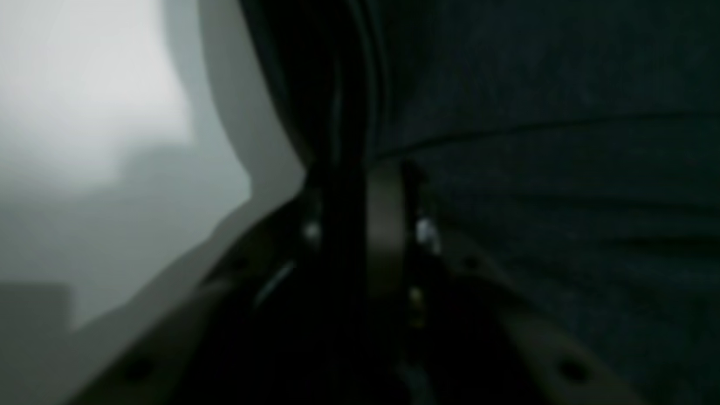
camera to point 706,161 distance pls 14.2 centimetres
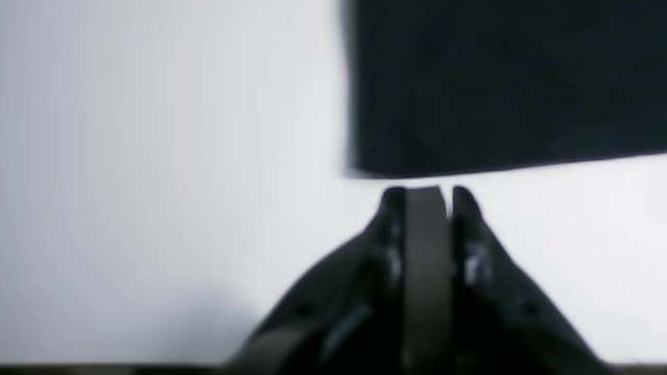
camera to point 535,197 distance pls 19.4 centimetres
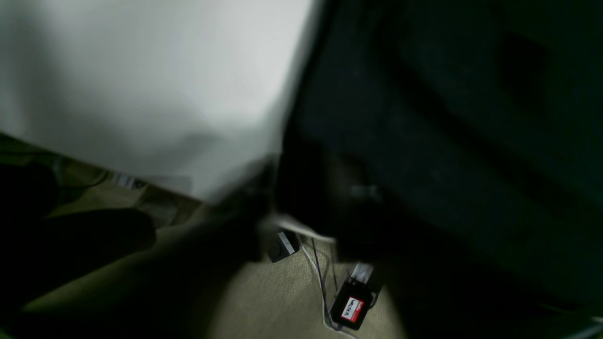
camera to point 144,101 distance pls 12.5 centimetres
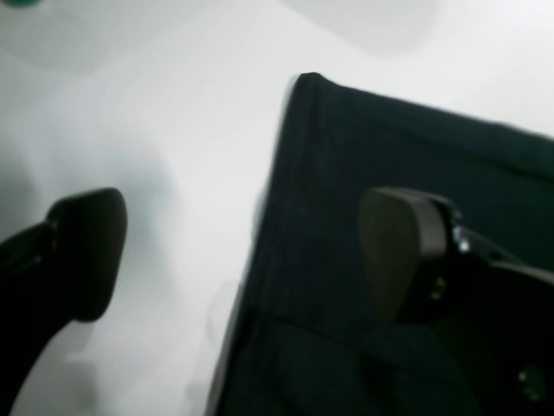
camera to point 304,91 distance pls 27.1 centimetres
